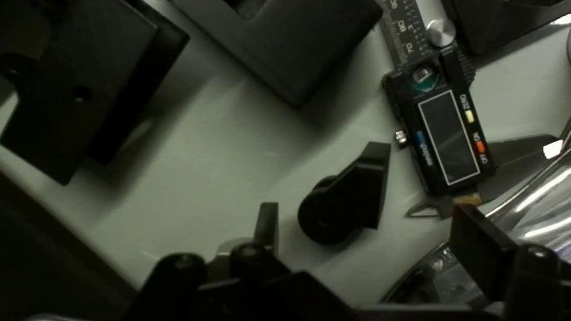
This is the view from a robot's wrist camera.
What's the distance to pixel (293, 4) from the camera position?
12.7 centimeters
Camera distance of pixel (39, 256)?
18.7 centimeters
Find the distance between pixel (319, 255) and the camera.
20.0 centimeters
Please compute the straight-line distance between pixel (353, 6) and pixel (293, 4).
2.0 centimeters
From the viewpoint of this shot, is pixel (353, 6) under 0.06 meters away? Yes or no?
no
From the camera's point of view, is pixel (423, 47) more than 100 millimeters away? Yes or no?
yes
